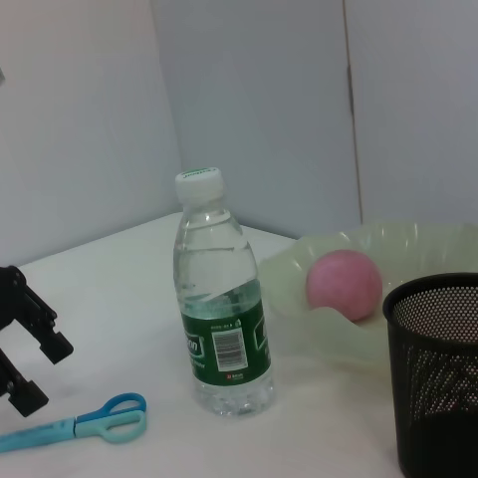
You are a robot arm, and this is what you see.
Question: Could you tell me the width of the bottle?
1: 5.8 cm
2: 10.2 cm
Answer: 1

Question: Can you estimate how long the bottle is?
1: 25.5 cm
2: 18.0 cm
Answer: 2

